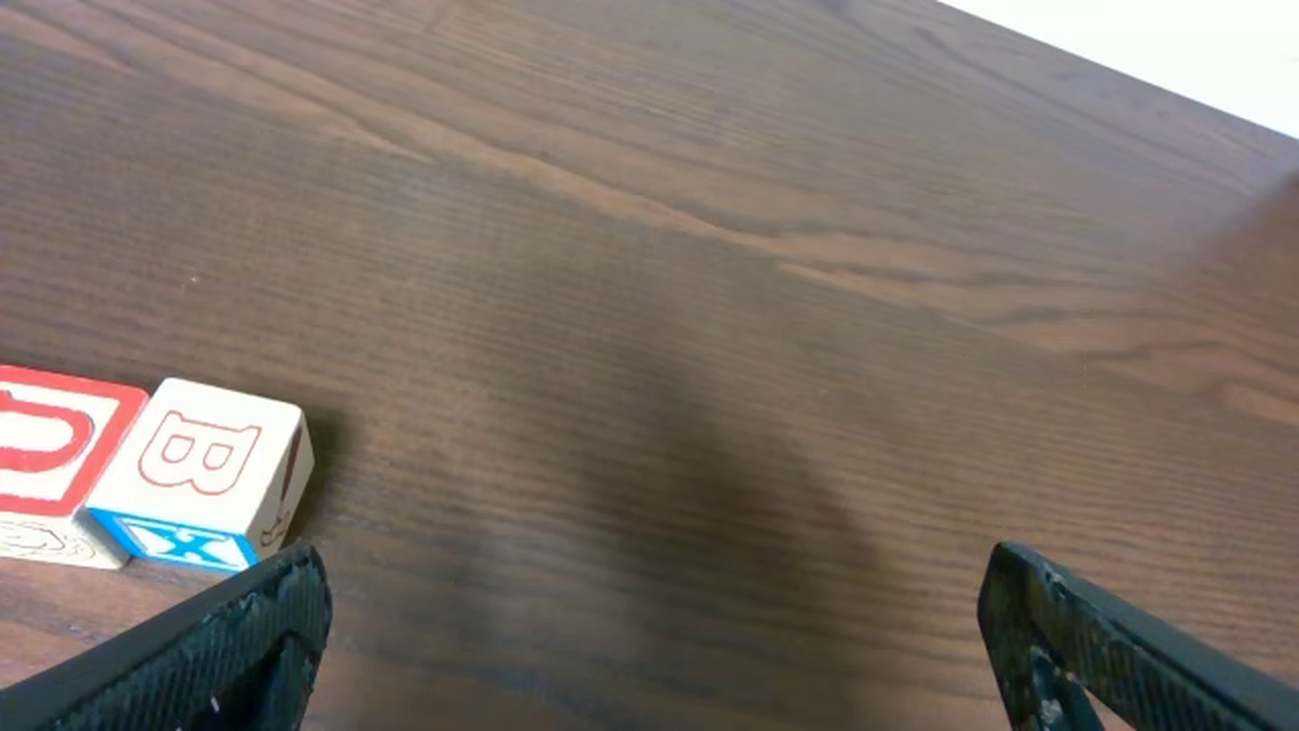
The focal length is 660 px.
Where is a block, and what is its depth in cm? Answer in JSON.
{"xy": [199, 488], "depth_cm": 13.3}
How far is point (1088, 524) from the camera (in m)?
0.234
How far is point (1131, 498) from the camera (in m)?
0.248
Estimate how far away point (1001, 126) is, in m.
0.399
